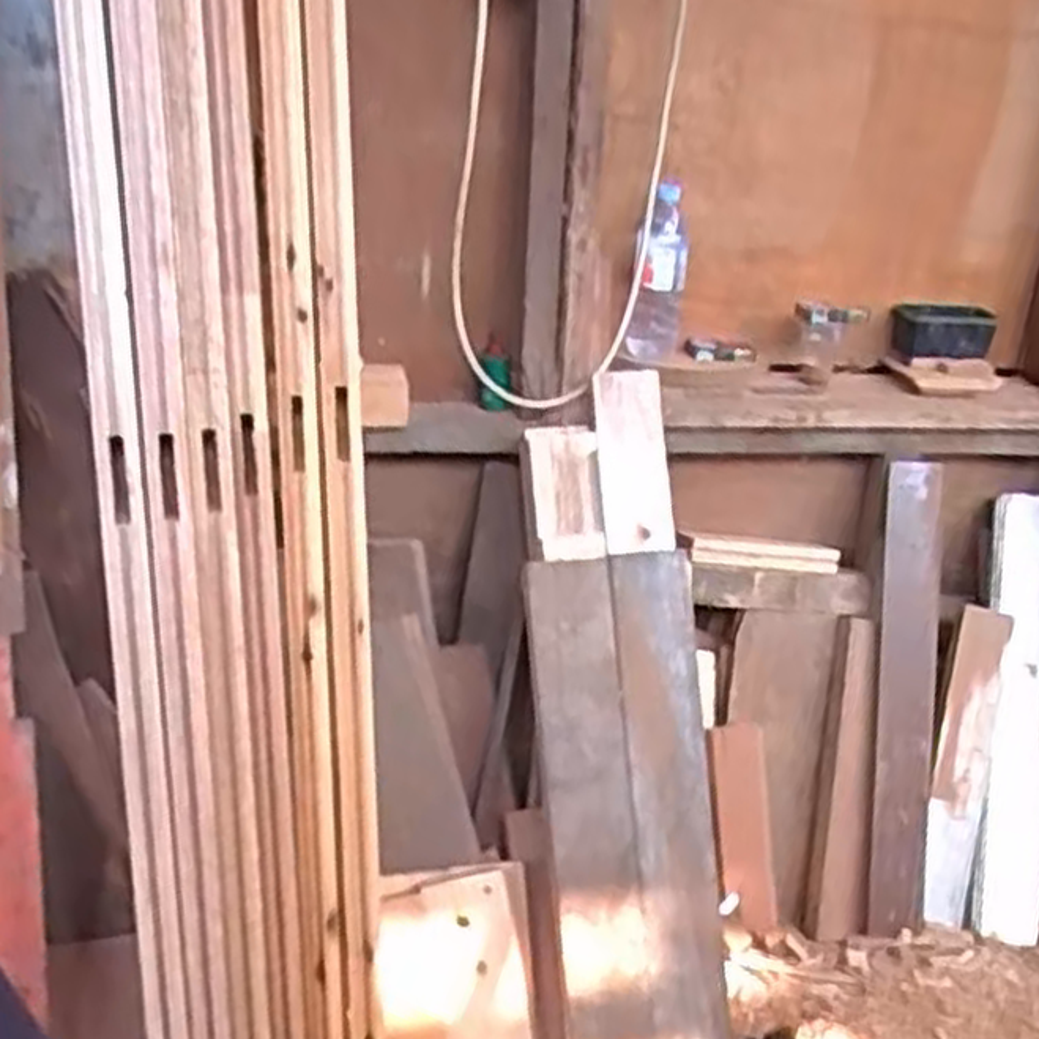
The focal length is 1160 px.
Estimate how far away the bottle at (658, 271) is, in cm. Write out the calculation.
Edge pixels: (679, 183), (639, 363)
Real span ≈ 25.8 cm
Span in pixels = √((679 − 639)² + (363 − 183)²) = 184 px
Distance from the camera = focal length × real span ÷ span in pixels = 1160 × 25.8 ÷ 184 = 162.7 cm
